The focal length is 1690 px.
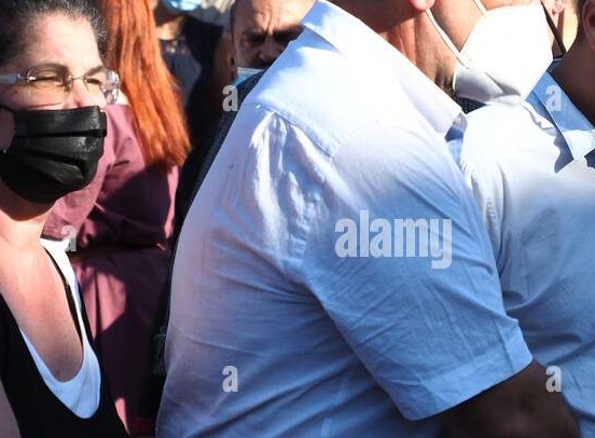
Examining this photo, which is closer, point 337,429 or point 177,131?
point 337,429

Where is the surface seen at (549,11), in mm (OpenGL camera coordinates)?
(717, 591, -4805)

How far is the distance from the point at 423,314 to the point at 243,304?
0.93 ft

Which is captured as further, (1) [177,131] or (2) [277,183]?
(1) [177,131]

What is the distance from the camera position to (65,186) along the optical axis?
8.97ft

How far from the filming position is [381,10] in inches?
106

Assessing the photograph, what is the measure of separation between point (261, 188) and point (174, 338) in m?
0.35

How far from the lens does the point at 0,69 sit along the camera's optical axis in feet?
8.93

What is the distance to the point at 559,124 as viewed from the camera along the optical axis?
9.96 feet

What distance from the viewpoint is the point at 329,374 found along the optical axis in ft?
8.17

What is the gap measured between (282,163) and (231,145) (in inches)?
5.0

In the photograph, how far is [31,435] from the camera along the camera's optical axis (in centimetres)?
250

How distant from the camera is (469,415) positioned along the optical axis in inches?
95.8

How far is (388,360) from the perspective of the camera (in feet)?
7.87

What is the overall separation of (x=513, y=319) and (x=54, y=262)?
0.80 m

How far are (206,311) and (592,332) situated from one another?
2.30 ft

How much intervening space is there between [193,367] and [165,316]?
4.95ft

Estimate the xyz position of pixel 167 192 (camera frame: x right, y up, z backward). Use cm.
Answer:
(-42, 9, -556)

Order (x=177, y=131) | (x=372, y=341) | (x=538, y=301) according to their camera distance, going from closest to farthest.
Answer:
(x=372, y=341), (x=538, y=301), (x=177, y=131)

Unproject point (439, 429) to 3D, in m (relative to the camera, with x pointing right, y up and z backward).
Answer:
(0.22, -0.32, -2.55)

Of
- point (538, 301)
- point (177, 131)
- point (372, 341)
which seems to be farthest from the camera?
point (177, 131)

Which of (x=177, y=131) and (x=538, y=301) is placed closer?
(x=538, y=301)

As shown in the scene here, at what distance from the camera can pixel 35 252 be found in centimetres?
277
